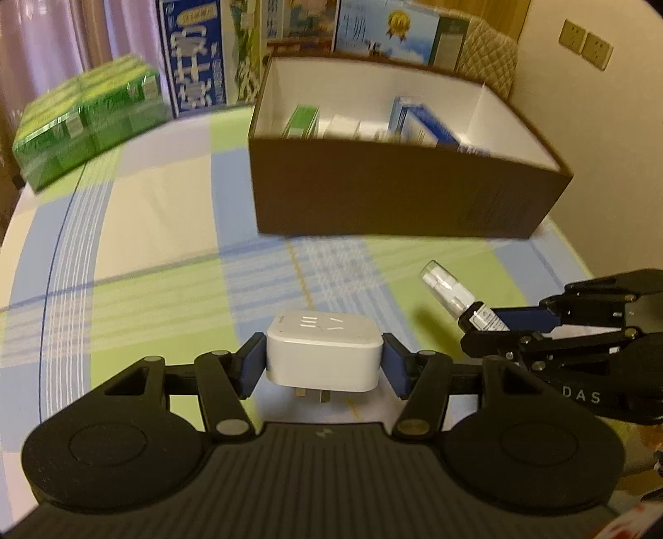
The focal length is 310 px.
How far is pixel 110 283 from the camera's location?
10.35 inches

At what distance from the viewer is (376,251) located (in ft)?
1.04

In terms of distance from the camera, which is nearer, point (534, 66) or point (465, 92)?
point (465, 92)

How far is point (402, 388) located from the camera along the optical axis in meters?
0.11

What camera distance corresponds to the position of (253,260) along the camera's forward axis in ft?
0.97

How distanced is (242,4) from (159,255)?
372mm

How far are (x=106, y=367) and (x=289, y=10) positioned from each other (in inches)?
20.25

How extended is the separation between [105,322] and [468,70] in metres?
0.91

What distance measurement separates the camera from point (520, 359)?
136 millimetres

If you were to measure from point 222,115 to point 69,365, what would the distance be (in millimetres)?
430

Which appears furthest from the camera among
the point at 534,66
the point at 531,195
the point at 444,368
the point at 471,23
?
the point at 534,66

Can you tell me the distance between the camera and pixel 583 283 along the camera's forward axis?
0.16 meters

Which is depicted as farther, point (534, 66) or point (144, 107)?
point (534, 66)

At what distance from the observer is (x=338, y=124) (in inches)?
15.98

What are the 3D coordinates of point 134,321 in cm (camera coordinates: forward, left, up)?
(24.5, 17.7, -5.3)

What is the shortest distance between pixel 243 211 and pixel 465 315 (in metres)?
0.25

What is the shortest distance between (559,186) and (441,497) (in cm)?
35.5

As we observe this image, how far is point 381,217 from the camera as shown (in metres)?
0.30

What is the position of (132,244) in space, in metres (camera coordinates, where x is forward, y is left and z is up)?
(0.294, 0.211, 0.022)

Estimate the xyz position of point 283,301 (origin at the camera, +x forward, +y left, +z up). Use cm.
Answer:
(27.4, 3.7, -3.4)

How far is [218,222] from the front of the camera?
321mm

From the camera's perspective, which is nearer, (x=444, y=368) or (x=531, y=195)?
(x=444, y=368)

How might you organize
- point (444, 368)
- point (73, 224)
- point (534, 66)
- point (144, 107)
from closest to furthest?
point (444, 368) < point (73, 224) < point (144, 107) < point (534, 66)
